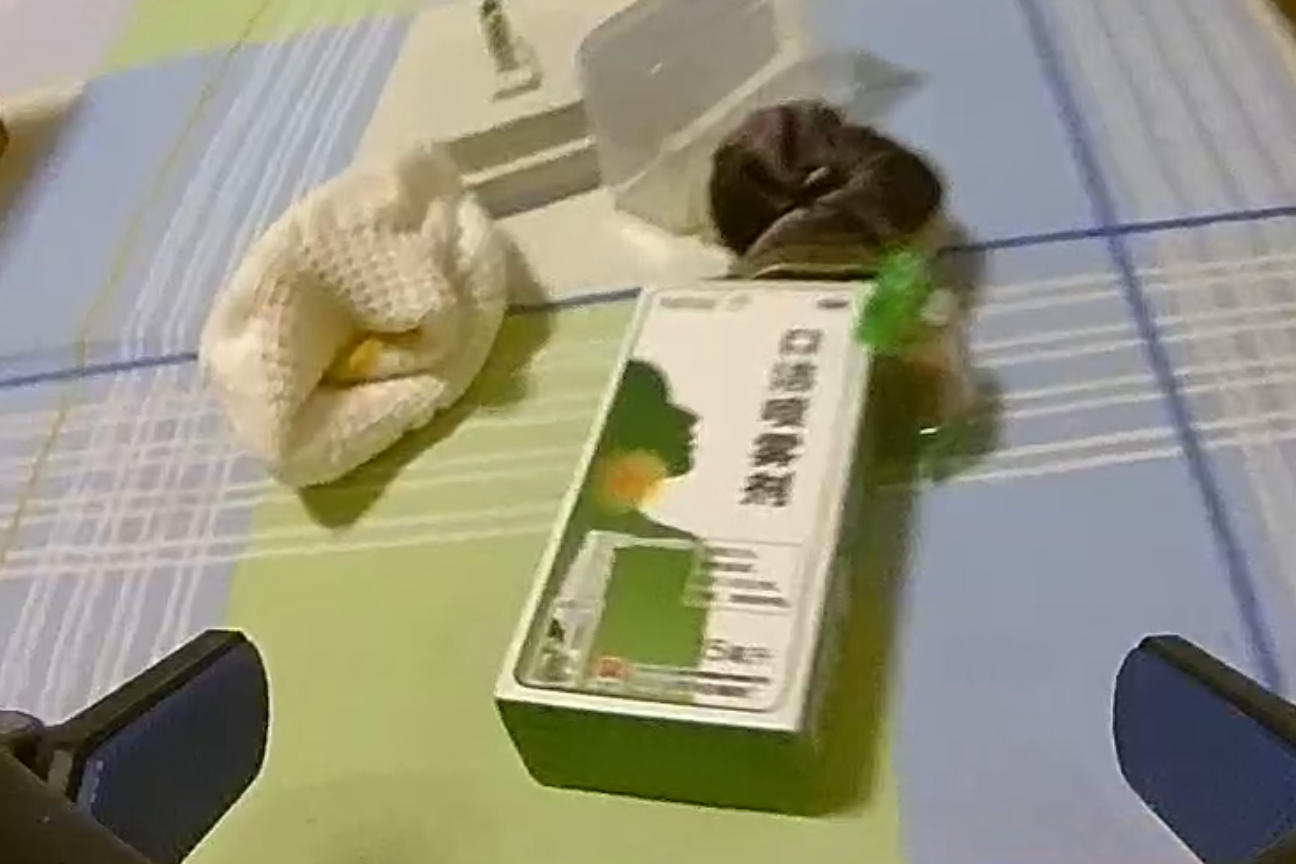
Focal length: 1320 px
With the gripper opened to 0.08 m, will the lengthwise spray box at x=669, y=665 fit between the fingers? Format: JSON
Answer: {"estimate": true}
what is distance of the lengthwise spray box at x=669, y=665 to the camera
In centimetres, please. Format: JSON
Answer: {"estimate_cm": 23}
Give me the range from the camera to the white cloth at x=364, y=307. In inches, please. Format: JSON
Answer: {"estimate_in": 12}
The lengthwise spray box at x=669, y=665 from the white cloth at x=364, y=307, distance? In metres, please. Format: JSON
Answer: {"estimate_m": 0.13}
